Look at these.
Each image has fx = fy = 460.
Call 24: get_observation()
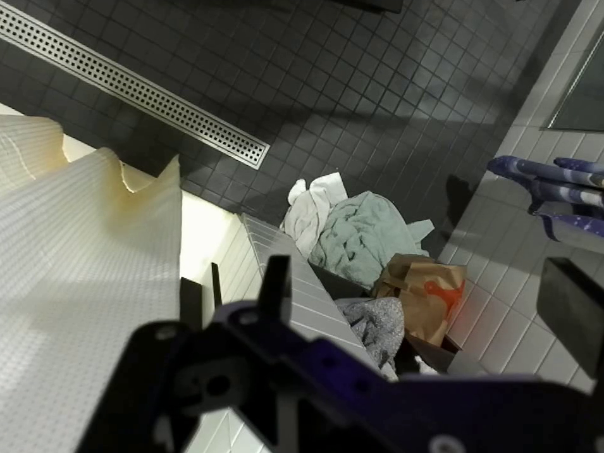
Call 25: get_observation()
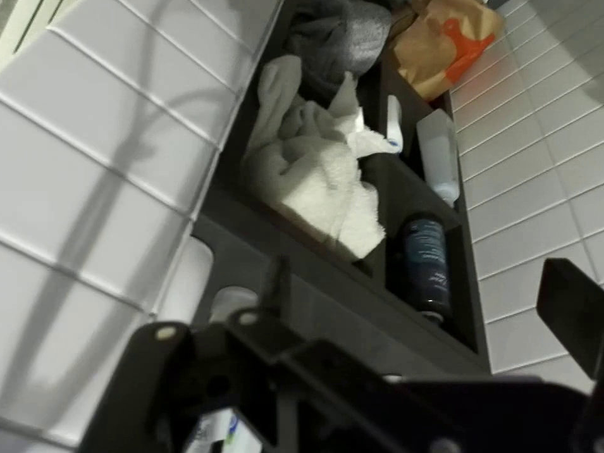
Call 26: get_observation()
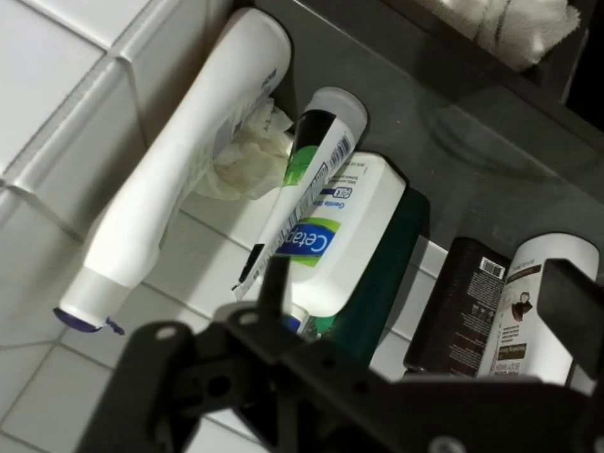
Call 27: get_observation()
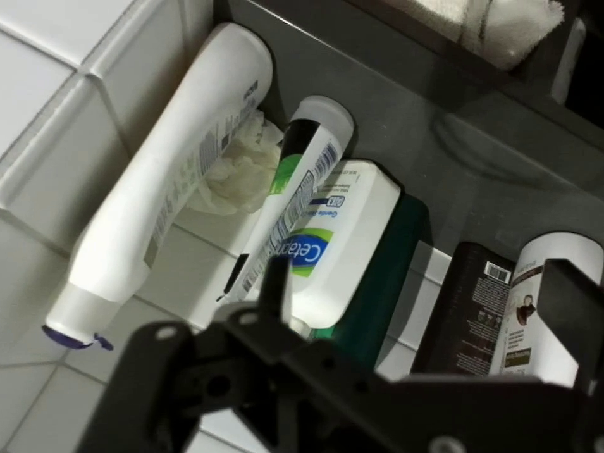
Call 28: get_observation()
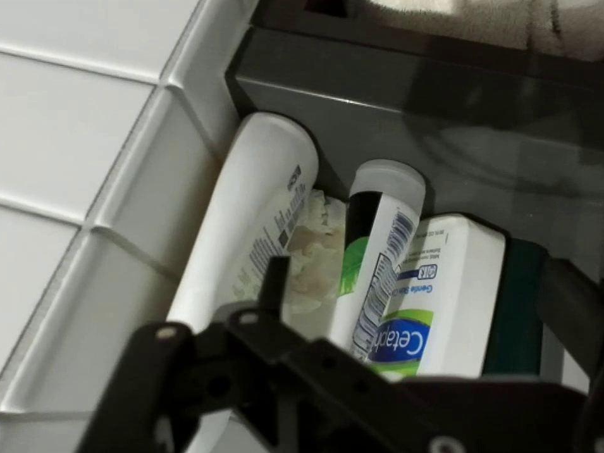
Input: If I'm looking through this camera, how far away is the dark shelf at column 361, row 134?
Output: 27 cm
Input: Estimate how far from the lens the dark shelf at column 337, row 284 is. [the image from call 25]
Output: 44 cm
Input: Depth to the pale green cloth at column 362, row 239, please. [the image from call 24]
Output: 127 cm
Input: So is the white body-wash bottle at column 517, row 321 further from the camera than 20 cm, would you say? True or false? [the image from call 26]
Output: true
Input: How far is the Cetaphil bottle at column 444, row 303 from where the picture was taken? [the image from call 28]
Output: 29 cm
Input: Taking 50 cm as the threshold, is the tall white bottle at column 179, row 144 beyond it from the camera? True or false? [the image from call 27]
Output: false
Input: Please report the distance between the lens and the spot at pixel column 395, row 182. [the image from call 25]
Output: 68 cm
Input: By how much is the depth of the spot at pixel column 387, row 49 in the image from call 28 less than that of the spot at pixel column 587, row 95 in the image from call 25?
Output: 49 cm
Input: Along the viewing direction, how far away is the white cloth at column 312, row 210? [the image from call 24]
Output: 127 cm
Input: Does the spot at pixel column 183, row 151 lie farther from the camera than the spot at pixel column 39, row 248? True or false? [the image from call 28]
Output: true
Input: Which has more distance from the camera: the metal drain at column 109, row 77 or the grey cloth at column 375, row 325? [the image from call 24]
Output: the metal drain
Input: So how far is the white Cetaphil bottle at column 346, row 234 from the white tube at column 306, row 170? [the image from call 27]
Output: 7 cm
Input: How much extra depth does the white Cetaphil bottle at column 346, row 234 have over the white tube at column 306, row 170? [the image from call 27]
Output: 5 cm
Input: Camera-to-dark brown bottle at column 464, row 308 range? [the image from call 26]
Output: 42 cm
